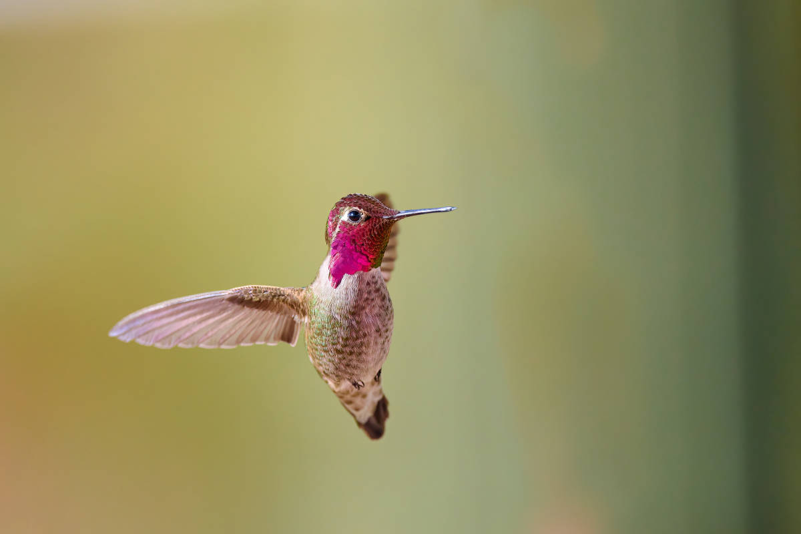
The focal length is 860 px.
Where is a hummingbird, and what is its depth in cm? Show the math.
Location: (316, 306)
Endpoints: (109, 334), (452, 209)
Size in the image = √((452 - 109)² + (334 - 209)²) = 365 px
Actual size ≈ 9.0 cm
Distance = focal length · actual size / size in the image = 860 · 9.0 / 365 = 21.2 cm
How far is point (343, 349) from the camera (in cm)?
20.4
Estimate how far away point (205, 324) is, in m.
0.231
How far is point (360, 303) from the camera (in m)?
0.201
